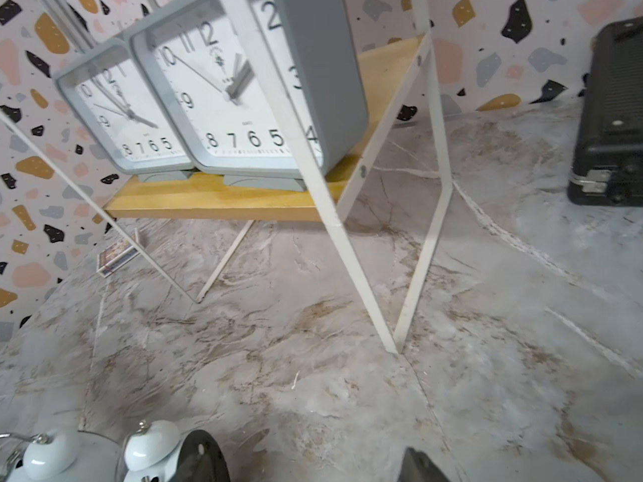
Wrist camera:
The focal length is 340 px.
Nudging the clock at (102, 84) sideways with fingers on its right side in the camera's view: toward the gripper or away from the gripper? away from the gripper
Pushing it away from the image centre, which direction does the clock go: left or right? left
